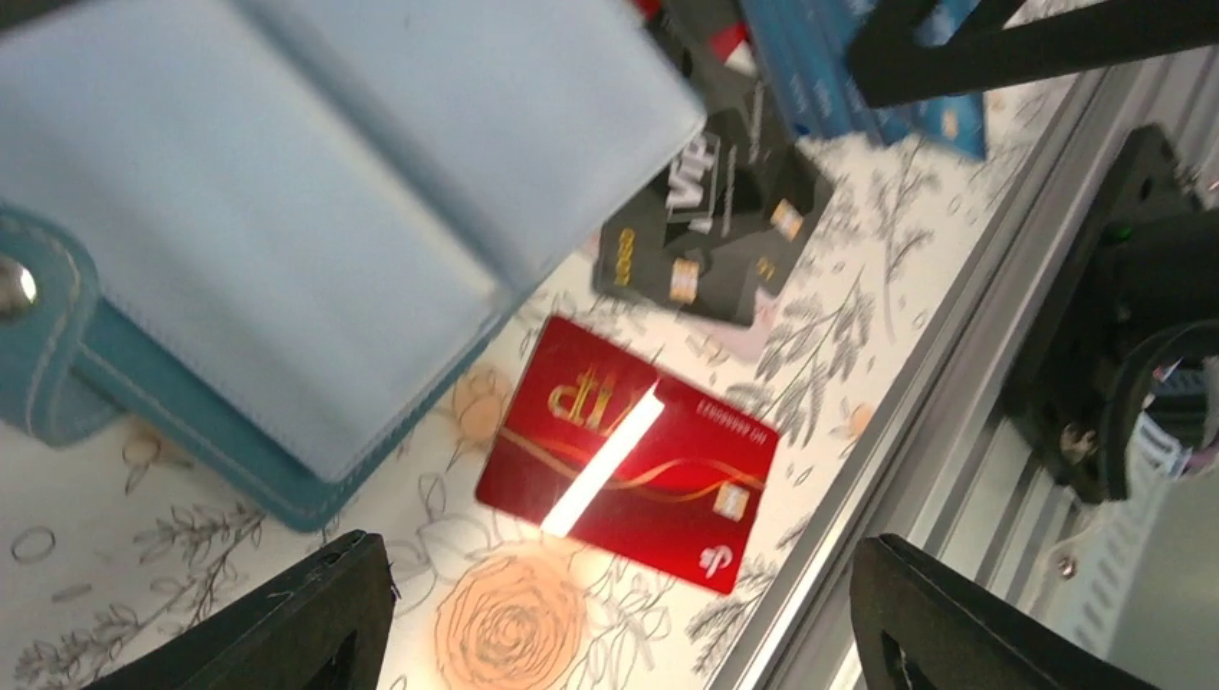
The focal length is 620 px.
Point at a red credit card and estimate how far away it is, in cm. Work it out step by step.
Position in the image: (628, 463)
Edge pixels: (600, 547), (673, 376)
Apparent size = √((673 - 600)² + (547 - 376)²) = 186 px
True size ≈ 5.2 cm
Distance = focal length × true size / apparent size = 620 × 5.2 / 186 = 17.3 cm
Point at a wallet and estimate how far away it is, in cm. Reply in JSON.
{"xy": [311, 176], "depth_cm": 13.2}
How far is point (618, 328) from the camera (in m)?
0.177
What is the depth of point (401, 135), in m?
0.137
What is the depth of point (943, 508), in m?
0.228
